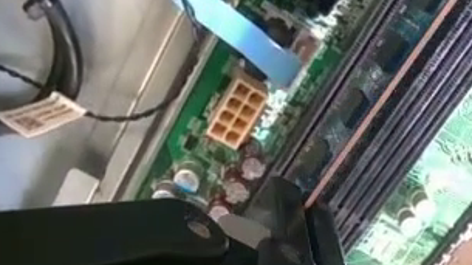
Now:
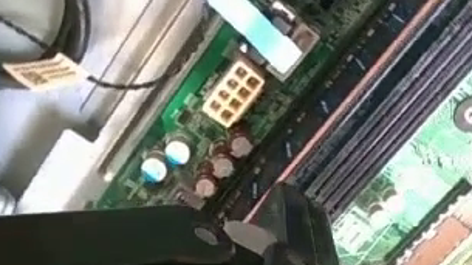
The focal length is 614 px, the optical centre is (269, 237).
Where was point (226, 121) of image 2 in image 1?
[233, 143]
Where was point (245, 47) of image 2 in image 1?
[243, 62]
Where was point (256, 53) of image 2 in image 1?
[253, 68]
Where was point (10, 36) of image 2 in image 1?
[3, 80]
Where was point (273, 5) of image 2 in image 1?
[268, 13]
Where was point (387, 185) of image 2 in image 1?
[415, 188]
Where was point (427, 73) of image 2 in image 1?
[446, 64]
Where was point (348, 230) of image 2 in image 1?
[379, 240]
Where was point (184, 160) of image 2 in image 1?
[195, 187]
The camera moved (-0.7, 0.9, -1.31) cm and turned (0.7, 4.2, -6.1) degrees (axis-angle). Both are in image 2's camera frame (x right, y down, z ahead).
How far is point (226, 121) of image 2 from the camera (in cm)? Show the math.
Same point in image 1: (233, 143)
Lens distortion: small
With the camera's turn undone = (233, 143) rotated by (-0.7, -4.2, 6.1) degrees = (198, 144)
Disparity in x = 198 - 226 = -28 px
Pixels from centre = 198 - 269 = -71 px
Depth = (focal length × move right - pixels from centre × move ahead) / disparity = (614 × (-0.7) - (-71) × (-1.31)) / (-28) = (-429.8 - 93.01) / (-28) = -522.81 / (-28) = 18.7 cm
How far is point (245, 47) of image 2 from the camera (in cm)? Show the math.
Same point in image 1: (243, 62)
Lens distortion: small
With the camera's turn undone = (243, 62) rotated by (-0.7, -4.2, 6.1) degrees = (216, 65)
Disparity in x = 216 - 245 = -29 px
Pixels from centre = 216 - 269 = -53 px
Depth = (focal length × move right - pixels from centre × move ahead) / disparity = (614 × (-0.7) - (-53) × (-1.31)) / (-29) = (-429.8 - 69.43) / (-29) = -499.23 / (-29) = 17.2 cm
